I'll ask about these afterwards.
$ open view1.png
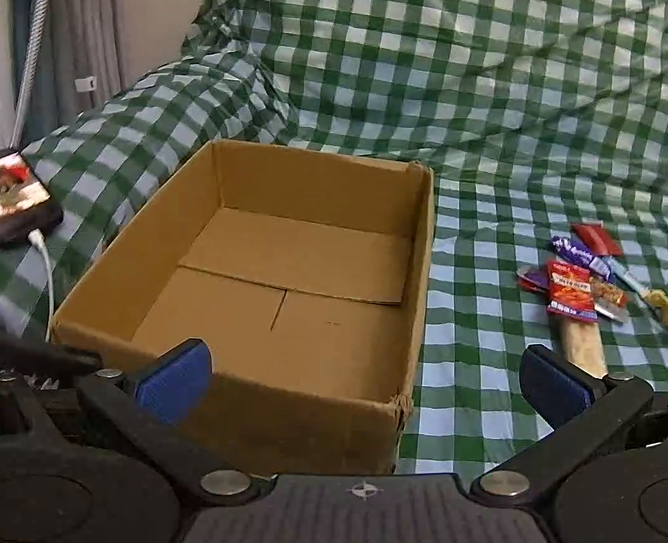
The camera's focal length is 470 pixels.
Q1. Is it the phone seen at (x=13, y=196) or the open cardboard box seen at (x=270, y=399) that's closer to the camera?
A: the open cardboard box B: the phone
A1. A

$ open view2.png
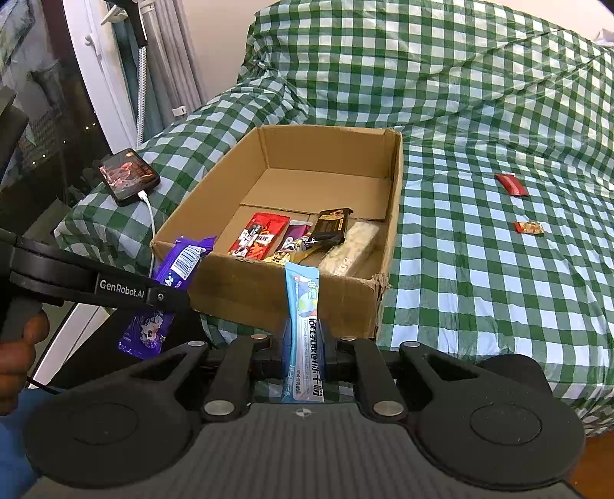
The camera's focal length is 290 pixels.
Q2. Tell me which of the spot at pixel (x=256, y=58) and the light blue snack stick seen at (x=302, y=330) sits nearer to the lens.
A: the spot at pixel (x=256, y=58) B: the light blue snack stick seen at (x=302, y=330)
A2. B

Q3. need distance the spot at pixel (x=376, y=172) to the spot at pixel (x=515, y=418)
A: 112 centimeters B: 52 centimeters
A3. B

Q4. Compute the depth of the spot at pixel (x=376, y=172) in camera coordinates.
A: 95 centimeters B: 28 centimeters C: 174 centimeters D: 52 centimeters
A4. D

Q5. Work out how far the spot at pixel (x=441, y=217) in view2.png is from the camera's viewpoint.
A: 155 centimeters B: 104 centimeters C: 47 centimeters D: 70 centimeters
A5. C

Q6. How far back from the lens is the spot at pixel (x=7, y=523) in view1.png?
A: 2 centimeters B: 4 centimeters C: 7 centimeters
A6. B

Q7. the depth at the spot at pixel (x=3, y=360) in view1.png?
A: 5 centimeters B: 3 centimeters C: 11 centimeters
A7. C

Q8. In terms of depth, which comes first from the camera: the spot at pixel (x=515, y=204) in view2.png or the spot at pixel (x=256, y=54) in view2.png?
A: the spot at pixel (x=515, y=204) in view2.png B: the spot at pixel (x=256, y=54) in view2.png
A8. A

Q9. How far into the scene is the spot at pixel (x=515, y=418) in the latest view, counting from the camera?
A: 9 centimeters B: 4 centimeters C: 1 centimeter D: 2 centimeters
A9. B

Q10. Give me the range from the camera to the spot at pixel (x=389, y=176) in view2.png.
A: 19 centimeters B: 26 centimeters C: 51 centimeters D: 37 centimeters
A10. C

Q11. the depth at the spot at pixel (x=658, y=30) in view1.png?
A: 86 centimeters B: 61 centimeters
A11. B

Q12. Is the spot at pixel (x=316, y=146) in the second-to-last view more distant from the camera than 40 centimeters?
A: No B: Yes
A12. B

